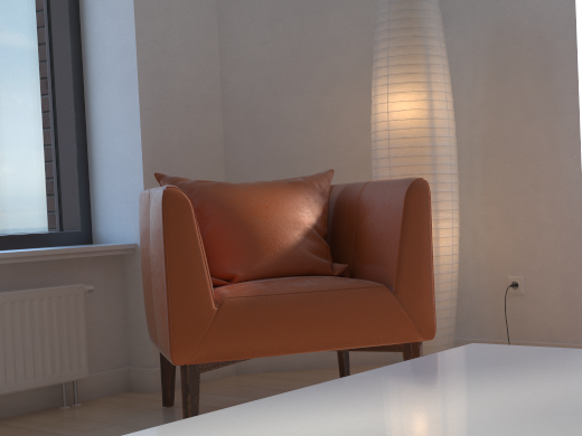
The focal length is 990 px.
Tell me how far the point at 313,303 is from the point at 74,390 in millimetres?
1230

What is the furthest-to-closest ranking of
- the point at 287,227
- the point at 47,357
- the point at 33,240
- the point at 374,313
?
the point at 33,240
the point at 47,357
the point at 287,227
the point at 374,313

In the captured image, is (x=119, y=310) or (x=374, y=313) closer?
(x=374, y=313)

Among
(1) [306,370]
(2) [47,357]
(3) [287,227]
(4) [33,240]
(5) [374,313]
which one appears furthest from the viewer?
(1) [306,370]

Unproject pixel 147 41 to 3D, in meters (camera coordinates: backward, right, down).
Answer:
(-4.07, -0.57, -0.70)

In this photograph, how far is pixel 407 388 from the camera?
1.39m

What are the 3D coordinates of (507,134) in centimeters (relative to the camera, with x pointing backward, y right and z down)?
(-421, 93, -36)

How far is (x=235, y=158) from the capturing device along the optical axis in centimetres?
437

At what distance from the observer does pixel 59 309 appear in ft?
12.4

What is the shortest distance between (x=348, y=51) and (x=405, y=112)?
0.63 metres

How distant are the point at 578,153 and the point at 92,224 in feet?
6.69

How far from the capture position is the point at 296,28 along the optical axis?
172 inches

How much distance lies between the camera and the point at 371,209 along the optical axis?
3425 mm

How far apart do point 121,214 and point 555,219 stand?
1791mm

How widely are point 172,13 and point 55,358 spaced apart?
4.82ft

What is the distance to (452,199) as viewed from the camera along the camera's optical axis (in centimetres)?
393

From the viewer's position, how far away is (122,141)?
4106 mm

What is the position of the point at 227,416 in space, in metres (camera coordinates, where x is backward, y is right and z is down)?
(-1.27, -0.08, 0.25)

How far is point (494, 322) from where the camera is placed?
4.29m

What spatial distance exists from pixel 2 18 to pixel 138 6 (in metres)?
0.55

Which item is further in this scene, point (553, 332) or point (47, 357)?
point (553, 332)

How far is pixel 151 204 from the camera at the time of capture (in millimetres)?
3222

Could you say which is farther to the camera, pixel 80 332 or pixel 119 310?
pixel 119 310
